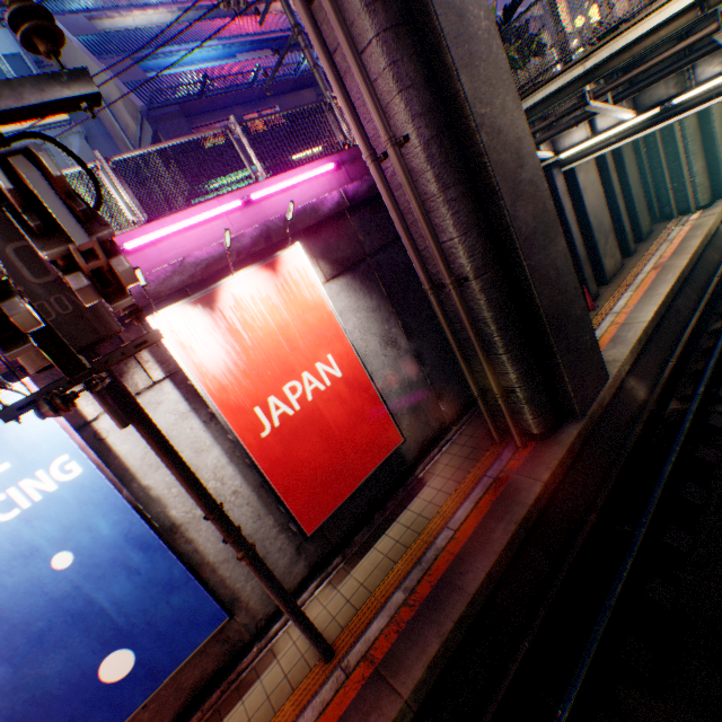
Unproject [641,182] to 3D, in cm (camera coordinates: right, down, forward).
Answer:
(1278, -815, 1645)

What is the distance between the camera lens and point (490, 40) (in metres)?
6.05

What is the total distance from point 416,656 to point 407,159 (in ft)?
25.0

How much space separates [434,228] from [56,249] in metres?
6.20

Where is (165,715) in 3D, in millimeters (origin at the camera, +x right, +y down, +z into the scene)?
(-3035, 5501, 5598)

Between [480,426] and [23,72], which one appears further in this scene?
[23,72]

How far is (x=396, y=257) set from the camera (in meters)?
8.34

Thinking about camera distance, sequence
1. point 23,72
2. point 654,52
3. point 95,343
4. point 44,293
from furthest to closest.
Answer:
point 23,72, point 654,52, point 95,343, point 44,293

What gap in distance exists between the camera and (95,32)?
16.0 m

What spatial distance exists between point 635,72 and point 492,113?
3097 mm

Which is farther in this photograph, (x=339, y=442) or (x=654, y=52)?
(x=654, y=52)

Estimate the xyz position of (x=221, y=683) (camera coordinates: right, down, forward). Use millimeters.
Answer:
(-2302, 5322, 5965)

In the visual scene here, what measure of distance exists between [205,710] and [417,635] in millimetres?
3711

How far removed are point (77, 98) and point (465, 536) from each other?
7101 mm

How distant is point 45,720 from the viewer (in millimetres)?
4328

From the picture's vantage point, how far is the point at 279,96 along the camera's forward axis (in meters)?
18.6

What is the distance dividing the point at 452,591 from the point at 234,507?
3.83 metres

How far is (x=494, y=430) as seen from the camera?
7930 mm

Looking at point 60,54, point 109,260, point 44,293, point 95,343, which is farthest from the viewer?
point 95,343

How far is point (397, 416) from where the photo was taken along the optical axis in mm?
8273

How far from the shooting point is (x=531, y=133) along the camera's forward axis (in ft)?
27.2

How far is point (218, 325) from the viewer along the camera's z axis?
5.51 metres

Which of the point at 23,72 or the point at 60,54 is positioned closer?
the point at 60,54
